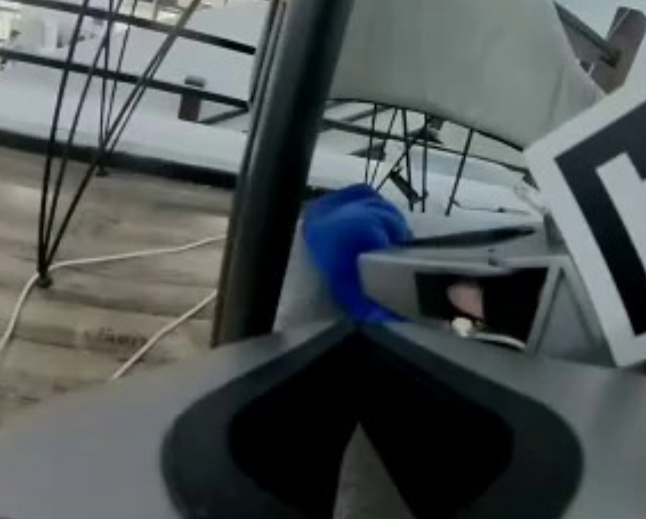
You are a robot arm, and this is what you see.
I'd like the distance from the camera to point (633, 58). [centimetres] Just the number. 118.1
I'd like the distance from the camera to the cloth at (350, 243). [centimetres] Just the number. 19.7
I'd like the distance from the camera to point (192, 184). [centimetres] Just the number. 103.3
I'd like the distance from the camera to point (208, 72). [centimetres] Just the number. 228.4
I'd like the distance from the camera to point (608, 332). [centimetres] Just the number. 7.6
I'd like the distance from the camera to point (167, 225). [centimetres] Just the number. 87.3
